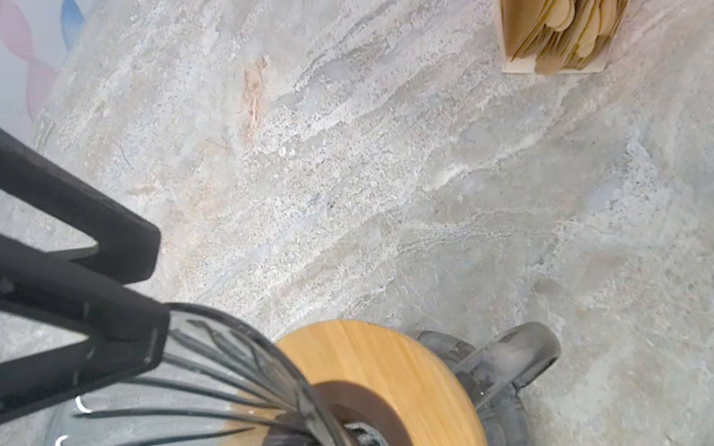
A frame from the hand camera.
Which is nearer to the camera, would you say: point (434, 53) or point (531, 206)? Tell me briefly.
Point (531, 206) is in front.

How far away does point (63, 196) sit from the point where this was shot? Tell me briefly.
Close to 13.5 centimetres.

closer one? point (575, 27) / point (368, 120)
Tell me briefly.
Point (575, 27) is the nearer one.

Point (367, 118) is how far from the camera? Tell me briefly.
It's 32.9 centimetres away.

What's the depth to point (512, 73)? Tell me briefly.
29.3 centimetres from the camera.

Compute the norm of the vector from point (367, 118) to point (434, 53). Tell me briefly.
5.3 centimetres or so.

